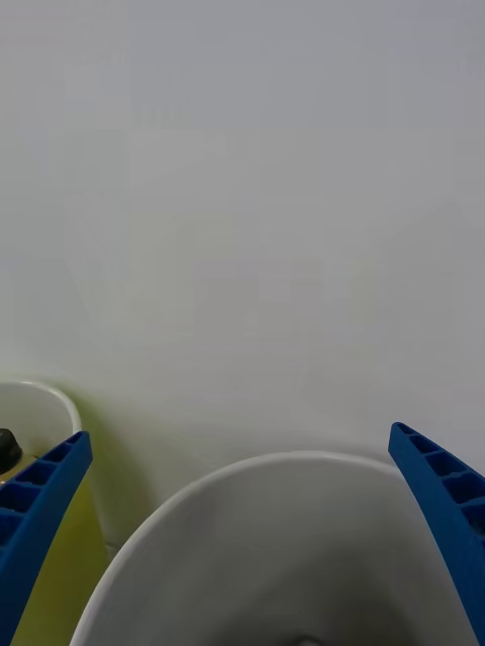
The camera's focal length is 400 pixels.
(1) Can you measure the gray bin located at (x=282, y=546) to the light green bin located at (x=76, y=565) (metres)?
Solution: 0.148 metres
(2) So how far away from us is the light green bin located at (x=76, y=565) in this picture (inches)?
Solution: 10.9 inches
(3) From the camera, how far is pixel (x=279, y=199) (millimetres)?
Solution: 176 millimetres
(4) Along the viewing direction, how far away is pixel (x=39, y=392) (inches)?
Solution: 12.8 inches
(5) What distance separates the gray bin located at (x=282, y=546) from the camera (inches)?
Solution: 9.9 inches
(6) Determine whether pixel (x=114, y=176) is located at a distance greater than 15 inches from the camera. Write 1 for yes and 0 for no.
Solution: 0
